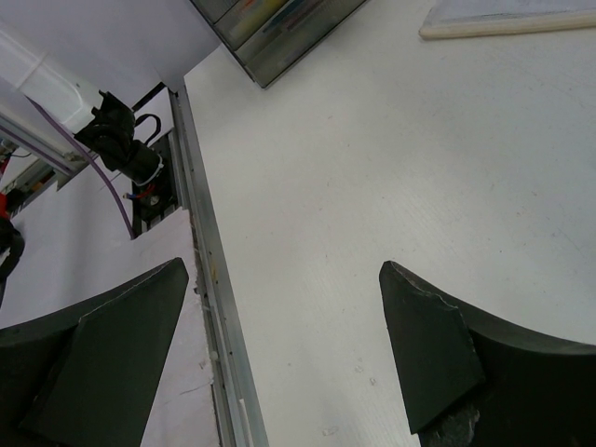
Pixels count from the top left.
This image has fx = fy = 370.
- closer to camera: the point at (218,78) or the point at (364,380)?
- The point at (364,380).
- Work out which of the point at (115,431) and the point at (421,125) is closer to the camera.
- The point at (115,431).
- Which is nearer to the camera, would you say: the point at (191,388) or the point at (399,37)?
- The point at (191,388).
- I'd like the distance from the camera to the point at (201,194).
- ~555mm.
